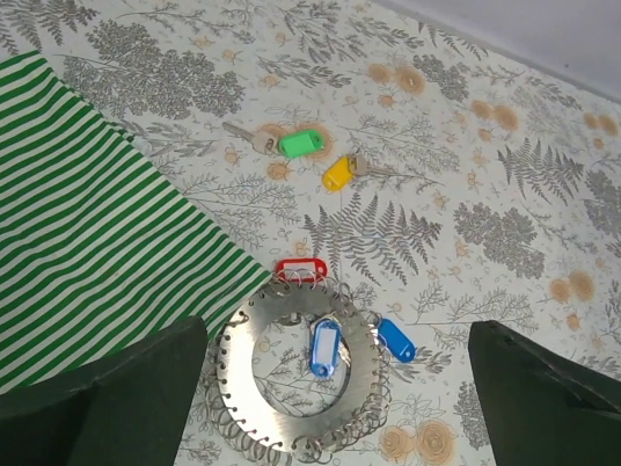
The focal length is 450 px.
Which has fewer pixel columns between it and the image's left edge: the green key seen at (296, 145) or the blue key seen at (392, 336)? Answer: the green key
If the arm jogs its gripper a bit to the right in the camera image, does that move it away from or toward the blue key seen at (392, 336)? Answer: toward
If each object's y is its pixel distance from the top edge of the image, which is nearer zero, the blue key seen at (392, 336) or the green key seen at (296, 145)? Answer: the green key
